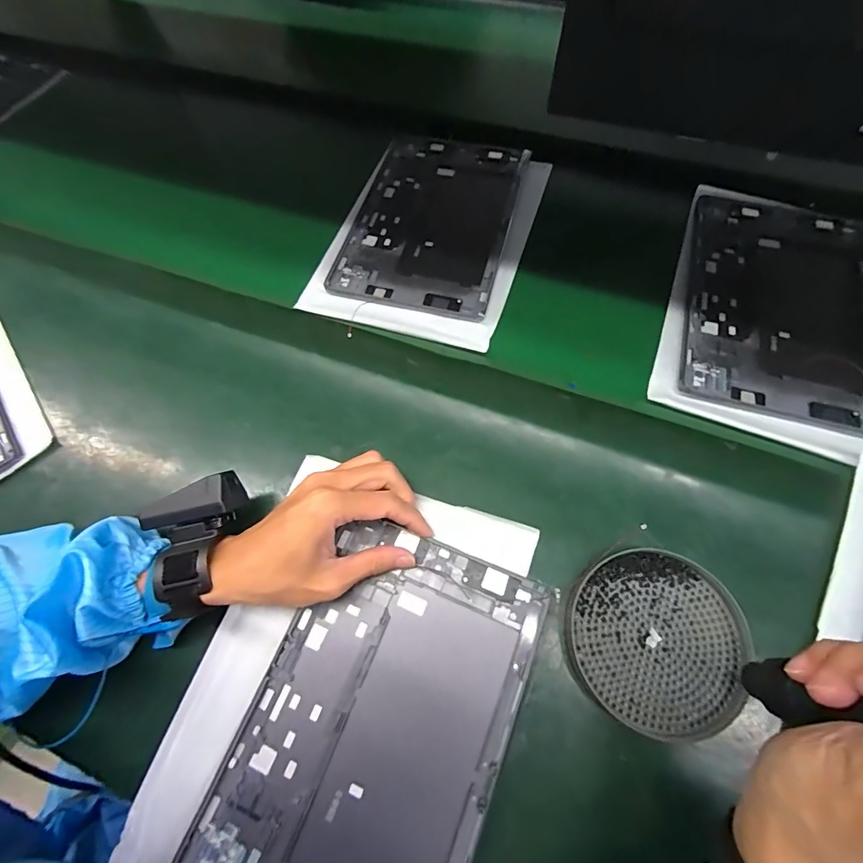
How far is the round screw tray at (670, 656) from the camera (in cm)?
28.7
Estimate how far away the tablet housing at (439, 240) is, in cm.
46.9
